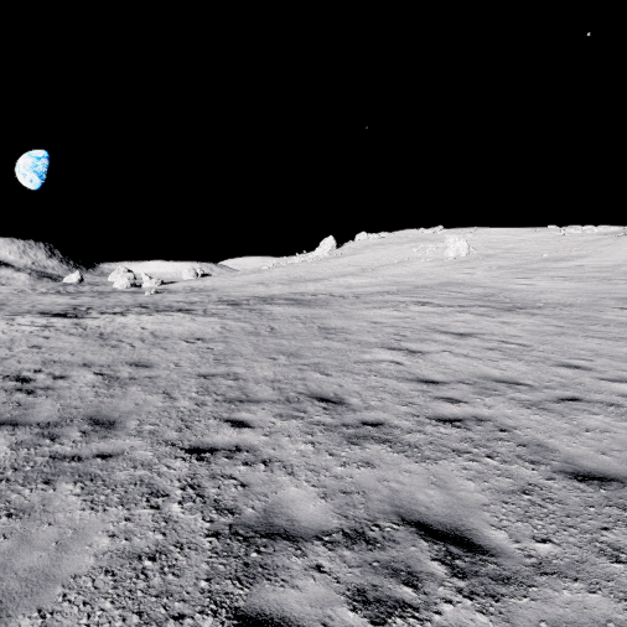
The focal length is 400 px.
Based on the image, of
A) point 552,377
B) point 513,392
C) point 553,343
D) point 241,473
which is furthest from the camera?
point 553,343

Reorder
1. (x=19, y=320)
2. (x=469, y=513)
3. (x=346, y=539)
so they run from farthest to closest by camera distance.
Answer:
(x=19, y=320), (x=469, y=513), (x=346, y=539)

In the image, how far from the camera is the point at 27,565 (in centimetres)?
374

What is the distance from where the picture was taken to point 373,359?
11176mm

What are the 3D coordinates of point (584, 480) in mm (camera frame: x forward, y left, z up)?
(5091, -3386, -2072)

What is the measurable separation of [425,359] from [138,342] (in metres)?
9.85

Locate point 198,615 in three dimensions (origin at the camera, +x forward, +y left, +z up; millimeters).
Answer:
(3208, 884, -2320)

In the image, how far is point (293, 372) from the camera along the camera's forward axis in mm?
10092

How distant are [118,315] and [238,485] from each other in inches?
778

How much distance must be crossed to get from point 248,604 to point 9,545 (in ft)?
8.31

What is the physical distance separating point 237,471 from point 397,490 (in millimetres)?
2076

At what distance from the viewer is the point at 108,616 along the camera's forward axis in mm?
3198

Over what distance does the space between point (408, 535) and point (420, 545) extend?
0.55 ft

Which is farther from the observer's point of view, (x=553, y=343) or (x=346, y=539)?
(x=553, y=343)

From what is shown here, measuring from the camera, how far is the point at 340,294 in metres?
29.0

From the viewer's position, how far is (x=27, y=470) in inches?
216

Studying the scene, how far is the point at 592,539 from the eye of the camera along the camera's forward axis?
4023 millimetres

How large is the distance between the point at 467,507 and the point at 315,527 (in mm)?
1727

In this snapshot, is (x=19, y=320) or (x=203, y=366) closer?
(x=203, y=366)

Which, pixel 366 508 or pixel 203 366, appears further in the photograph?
pixel 203 366

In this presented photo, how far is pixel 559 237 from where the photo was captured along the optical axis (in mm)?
44268

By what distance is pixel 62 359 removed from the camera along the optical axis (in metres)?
11.8

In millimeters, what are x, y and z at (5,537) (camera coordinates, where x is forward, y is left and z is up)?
(4127, 3092, -2236)
